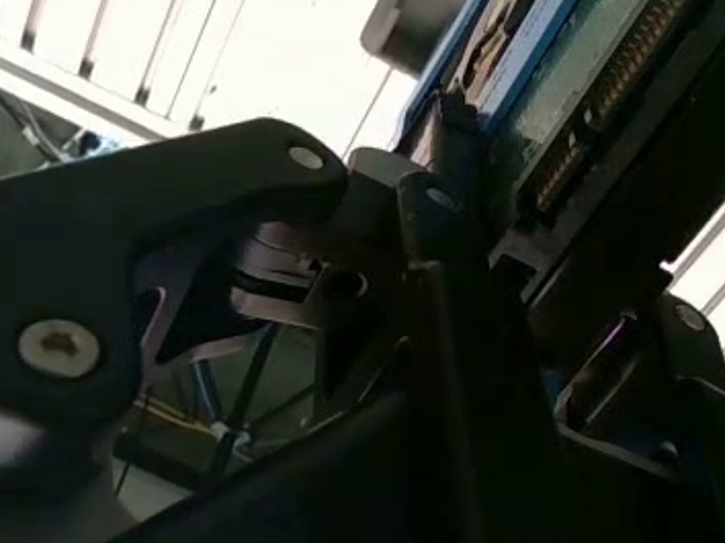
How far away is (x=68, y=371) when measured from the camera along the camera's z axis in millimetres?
71

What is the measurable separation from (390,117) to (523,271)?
44.2cm

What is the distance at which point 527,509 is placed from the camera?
0.232 feet

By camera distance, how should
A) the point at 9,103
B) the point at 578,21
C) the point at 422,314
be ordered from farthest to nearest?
the point at 9,103, the point at 578,21, the point at 422,314

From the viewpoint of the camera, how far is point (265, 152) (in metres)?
0.109

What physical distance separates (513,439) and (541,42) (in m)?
0.094

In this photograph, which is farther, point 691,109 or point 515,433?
point 691,109

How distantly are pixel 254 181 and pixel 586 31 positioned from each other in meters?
0.065

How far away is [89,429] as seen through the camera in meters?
0.068

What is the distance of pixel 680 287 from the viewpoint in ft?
1.948

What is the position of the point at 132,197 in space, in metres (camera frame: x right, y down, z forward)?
(-0.025, -0.008, 0.092)

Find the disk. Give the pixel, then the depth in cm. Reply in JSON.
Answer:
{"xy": [637, 15], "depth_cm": 11.2}

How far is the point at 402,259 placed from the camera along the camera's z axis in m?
0.105

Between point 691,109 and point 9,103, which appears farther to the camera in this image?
point 9,103

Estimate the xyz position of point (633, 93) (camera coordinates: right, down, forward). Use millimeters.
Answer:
(38, -25, 111)

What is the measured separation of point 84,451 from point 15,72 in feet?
1.877

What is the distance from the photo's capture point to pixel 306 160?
11.1 cm

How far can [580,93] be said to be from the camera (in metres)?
0.121
